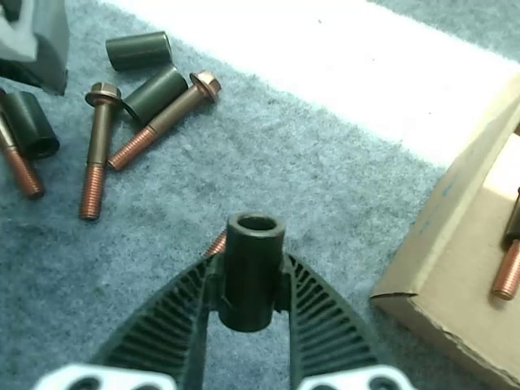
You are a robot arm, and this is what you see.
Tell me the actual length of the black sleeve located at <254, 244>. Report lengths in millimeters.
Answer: approximately 39 mm
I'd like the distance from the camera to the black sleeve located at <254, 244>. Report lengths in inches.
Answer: approximately 4.4 in
